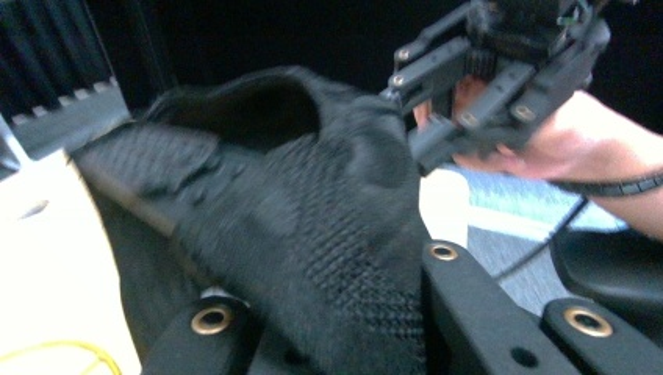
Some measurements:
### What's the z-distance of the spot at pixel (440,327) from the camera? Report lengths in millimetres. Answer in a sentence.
The spot at pixel (440,327) lies at roughly 66 mm from the camera.

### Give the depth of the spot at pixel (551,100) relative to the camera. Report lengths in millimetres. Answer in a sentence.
The spot at pixel (551,100) sits 165 mm from the camera.

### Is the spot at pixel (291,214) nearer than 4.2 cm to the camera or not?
no

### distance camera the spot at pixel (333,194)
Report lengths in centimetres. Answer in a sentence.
Seen from the camera, the spot at pixel (333,194) lies at a depth of 7.2 cm.

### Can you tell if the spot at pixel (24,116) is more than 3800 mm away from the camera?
no

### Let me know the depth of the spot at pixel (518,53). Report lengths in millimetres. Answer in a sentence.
From where the picture was taken, the spot at pixel (518,53) is about 173 mm away.

